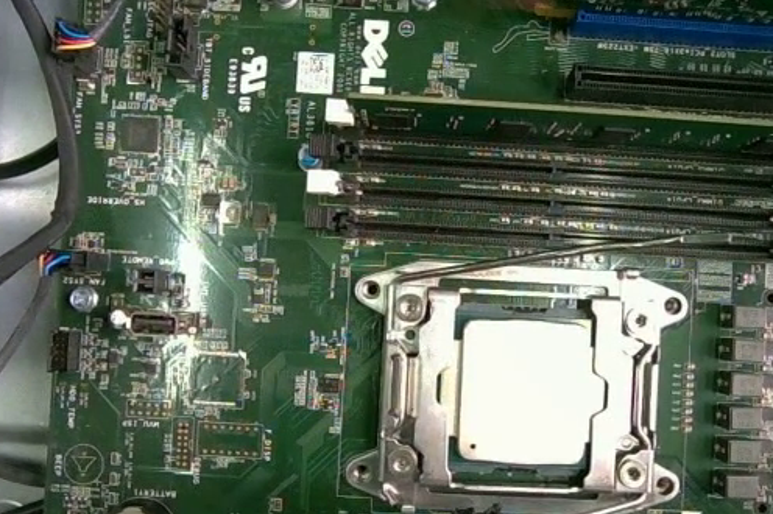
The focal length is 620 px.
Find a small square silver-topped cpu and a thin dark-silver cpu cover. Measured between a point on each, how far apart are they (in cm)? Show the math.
Small square silver-topped cpu: at (529, 385), depth ~ 18.4 cm
Thin dark-silver cpu cover: at (398, 432), depth ~ 18.6 cm
Difference in the image plane ~ 4.2 cm
Depth difference = 18.6 - 18.4 = 0.2 cm
Total distance = sqrt(difference in the image plane**2 + depth difference**2) = sqrt(4.2**2 + 0.2**2) = 4.2 cm
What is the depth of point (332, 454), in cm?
19.0
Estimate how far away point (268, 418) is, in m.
0.190
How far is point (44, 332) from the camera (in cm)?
20.3
